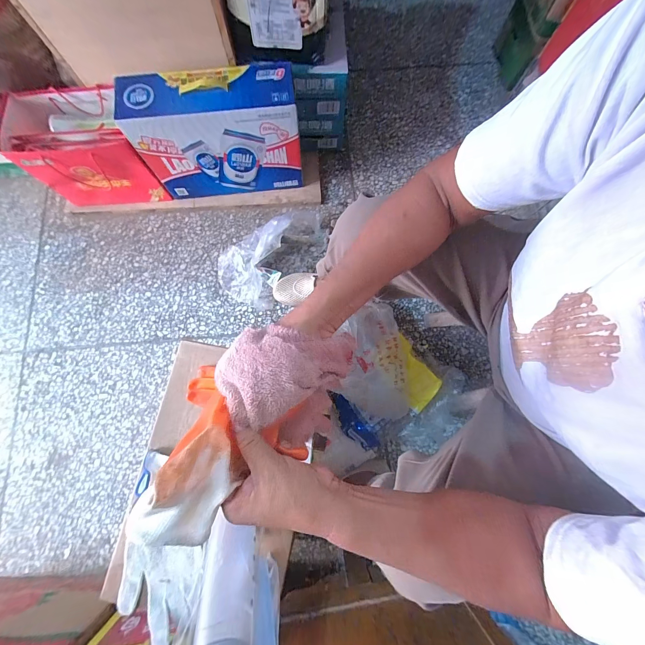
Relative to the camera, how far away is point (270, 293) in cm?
83.0

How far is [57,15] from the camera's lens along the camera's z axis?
622 mm

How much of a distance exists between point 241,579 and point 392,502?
0.253m

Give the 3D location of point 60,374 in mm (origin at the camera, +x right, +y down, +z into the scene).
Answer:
(-760, 150, 795)

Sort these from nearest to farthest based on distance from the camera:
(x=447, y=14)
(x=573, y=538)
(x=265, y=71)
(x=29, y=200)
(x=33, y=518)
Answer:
(x=573, y=538) < (x=265, y=71) < (x=33, y=518) < (x=29, y=200) < (x=447, y=14)

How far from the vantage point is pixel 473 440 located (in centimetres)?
38.0

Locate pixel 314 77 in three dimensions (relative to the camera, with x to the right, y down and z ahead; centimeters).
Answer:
(-2.1, -62.3, 69.7)

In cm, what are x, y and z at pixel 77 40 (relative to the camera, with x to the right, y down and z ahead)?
(-59.8, -68.6, 66.7)

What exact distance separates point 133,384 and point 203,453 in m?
0.732

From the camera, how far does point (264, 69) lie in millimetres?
647

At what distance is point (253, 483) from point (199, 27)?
35.63 inches

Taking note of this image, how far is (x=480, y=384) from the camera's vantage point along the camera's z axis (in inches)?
30.30

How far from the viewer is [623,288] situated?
6.93 inches

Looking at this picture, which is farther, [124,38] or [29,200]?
[29,200]

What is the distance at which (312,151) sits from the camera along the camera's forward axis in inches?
35.09

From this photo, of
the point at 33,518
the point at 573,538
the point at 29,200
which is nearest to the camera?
the point at 573,538

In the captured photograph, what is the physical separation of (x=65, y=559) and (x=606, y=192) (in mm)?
1215

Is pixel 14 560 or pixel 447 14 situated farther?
pixel 447 14

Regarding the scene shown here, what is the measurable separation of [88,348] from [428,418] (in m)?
0.999

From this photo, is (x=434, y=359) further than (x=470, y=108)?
No

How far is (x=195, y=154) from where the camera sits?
28.58 inches

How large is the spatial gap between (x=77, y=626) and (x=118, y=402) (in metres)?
0.452

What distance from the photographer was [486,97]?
1010 millimetres
